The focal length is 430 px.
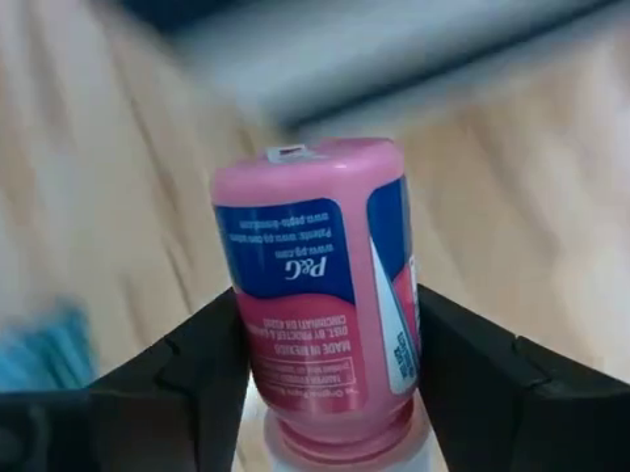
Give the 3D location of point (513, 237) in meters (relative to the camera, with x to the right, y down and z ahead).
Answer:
(0.117, 0.001, 0.256)

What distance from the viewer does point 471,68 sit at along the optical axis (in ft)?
0.901

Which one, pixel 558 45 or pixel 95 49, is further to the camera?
pixel 95 49

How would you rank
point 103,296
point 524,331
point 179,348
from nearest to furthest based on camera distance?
1. point 179,348
2. point 524,331
3. point 103,296

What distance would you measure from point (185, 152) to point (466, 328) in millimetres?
269

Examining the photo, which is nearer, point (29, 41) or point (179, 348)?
point (179, 348)

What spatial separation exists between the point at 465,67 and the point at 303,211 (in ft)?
0.818

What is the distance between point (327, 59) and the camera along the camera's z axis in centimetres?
29.5

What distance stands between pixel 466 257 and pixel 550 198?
59mm

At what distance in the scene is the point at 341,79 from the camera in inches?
11.47

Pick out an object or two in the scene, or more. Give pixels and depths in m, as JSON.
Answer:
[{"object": "pink bottle", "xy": [319, 294], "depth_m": 0.074}]

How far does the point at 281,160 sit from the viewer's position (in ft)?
0.250

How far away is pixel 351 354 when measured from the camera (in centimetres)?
7.7

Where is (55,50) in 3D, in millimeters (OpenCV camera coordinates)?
(-216, -155, 344)

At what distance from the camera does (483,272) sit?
0.843 ft

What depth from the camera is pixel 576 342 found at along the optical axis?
242 millimetres

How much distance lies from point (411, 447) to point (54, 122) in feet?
1.189

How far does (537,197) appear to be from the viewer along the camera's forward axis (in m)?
0.257
